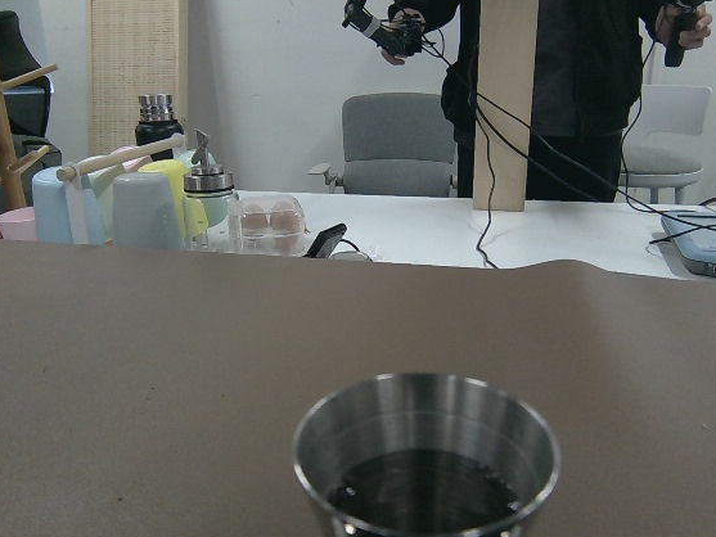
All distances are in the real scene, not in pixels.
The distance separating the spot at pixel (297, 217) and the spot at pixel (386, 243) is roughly 5.8 in.
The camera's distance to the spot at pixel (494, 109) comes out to 40.8 in.
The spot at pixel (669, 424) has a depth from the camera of 11.9 in.
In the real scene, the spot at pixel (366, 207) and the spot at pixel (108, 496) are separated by 35.7 in, point to point.
